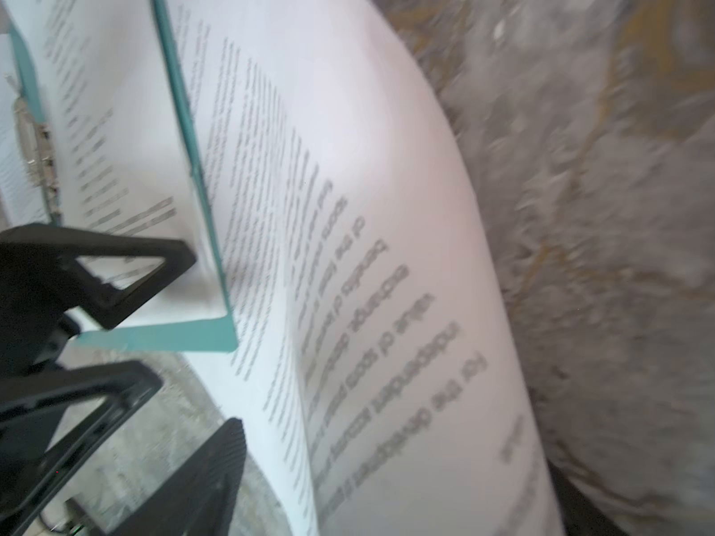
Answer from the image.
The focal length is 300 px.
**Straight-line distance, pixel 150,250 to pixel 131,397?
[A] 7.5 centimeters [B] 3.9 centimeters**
[A]

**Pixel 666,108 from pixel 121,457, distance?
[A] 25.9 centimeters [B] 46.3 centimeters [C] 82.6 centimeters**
[B]

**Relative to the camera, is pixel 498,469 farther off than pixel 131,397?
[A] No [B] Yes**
[A]

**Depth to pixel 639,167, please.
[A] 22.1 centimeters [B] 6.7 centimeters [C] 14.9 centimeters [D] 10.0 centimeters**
[B]

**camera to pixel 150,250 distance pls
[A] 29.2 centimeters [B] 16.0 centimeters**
[B]

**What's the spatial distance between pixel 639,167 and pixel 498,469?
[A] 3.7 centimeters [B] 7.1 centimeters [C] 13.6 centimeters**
[B]

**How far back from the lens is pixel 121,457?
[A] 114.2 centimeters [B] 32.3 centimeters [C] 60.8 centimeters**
[B]

